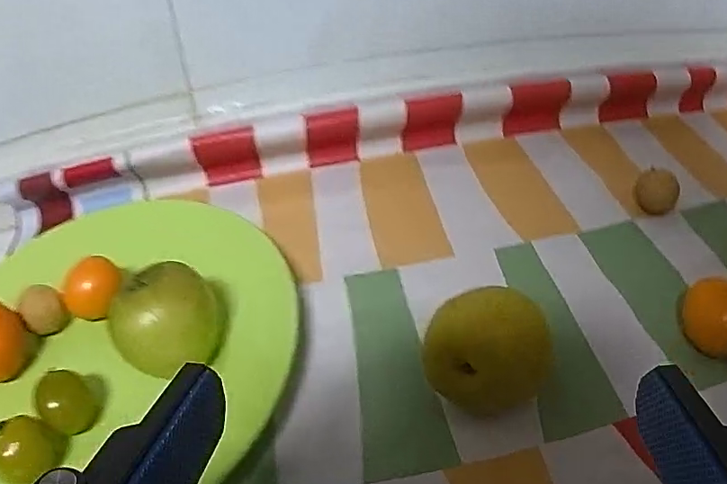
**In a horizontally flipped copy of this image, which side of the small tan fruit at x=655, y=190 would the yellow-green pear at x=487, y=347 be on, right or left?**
right

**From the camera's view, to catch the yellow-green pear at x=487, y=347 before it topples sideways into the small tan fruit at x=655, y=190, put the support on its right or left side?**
right

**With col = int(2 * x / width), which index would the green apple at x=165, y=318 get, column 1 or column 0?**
column 0

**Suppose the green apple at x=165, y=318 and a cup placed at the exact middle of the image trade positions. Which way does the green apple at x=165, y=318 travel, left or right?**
right

